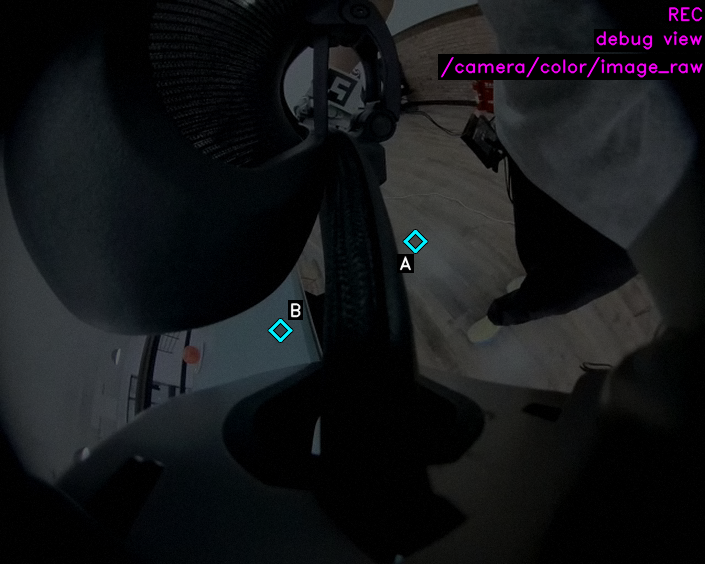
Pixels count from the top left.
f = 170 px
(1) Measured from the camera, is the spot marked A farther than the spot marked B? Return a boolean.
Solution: true
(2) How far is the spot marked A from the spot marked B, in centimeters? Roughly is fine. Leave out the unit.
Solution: 108
